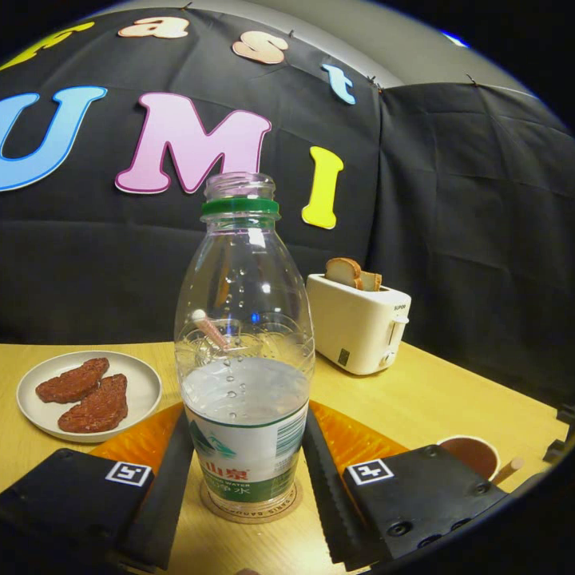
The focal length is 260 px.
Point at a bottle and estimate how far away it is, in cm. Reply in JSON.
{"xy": [243, 322], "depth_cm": 9.4}
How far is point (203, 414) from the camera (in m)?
0.098
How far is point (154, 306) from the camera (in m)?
0.516
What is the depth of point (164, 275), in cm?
51.4
